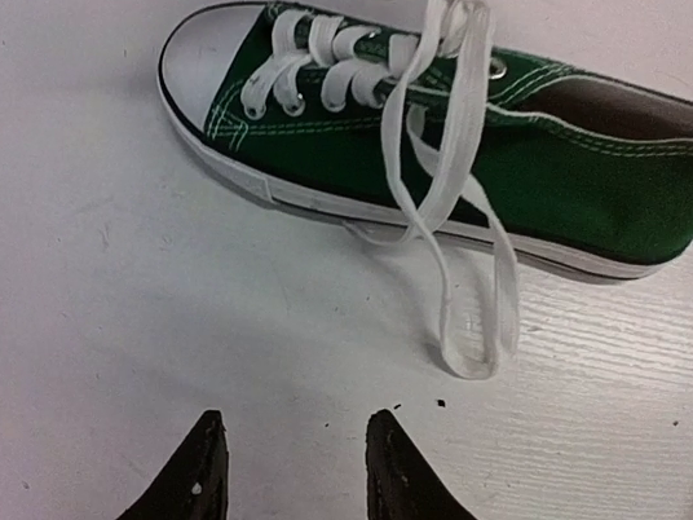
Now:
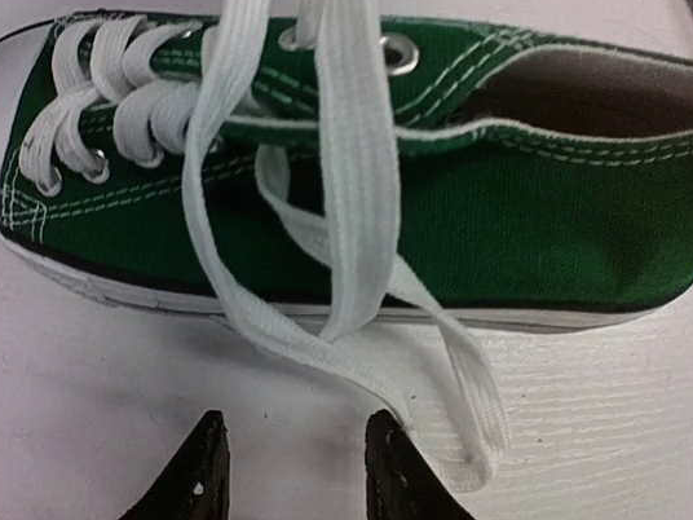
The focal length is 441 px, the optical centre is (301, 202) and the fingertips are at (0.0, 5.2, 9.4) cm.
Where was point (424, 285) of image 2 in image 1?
[490, 203]
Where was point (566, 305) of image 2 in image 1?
[578, 244]
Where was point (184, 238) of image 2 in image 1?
[349, 160]
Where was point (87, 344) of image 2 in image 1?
[240, 233]
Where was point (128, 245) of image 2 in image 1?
[306, 158]
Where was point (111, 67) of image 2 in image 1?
[324, 45]
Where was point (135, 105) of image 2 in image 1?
[342, 71]
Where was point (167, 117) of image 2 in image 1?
[364, 82]
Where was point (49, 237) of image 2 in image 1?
[245, 146]
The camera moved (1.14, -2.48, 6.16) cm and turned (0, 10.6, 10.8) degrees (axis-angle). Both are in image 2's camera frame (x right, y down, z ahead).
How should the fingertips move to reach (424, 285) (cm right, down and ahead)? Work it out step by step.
Same point in image 1: (490, 203)
Lens distortion: small
Corrected for the turn = (490, 203) rotated by (0, -10.6, -10.8) degrees = (397, 177)
Shift in y = 177 - 285 = -108 px
Pixels from centre = 177 - 202 = -25 px
Depth = (focal length * move down - pixels from centre * move ahead) / shift = (441 * (-2.48) - (-25) * 6.16) / (-108) = (-1093.68 - (-154)) / (-108) = -939.68 / (-108) = 8.7 cm
Right of the camera = (x - centre x) * depth / focal length = (424 - 301) * 8.7 / 441 = 2.4 cm
Down from the camera = (y - centre y) * depth / focal length = (285 - 202) * 8.7 / 441 = 1.6 cm
Offset = (right, down, depth) - fingertips = (2.4, 1.6, 8.7) - (0.0, 5.2, 9.4) = (2.4, -3.6, -0.7) cm
Would the fingertips close on that exact spot? no
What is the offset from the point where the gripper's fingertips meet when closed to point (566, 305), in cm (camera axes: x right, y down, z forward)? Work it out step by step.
Same point in image 1: (578, 244)
Lens distortion: too large to triangulate
Depth by eye: about 8.6 cm
Right of the camera: about 6.0 cm
Down from the camera: about 2.3 cm
Offset = (right, down, depth) - fingertips = (6.0, 2.3, 8.6) - (0.0, 5.2, 9.4) = (6.0, -2.9, -0.8) cm
Would the fingertips close on that exact spot? no
